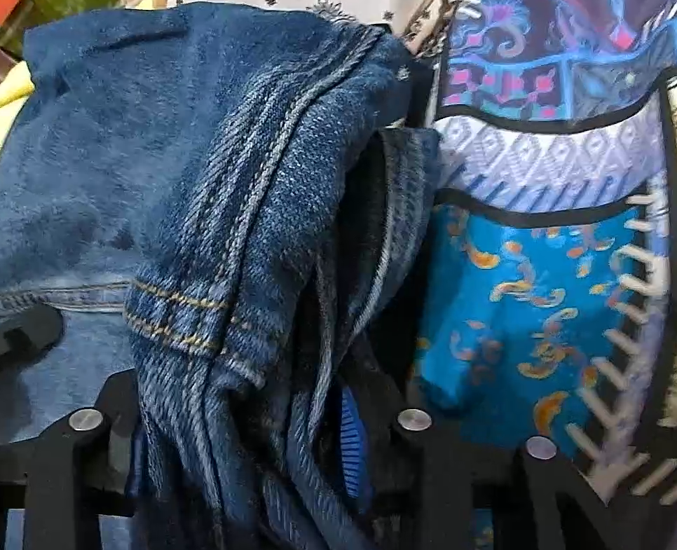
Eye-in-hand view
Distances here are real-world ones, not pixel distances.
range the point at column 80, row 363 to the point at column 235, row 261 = 91 mm
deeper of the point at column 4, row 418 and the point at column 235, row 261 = The point at column 4, row 418
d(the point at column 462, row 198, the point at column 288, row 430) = 119 mm
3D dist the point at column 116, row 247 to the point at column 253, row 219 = 83 mm
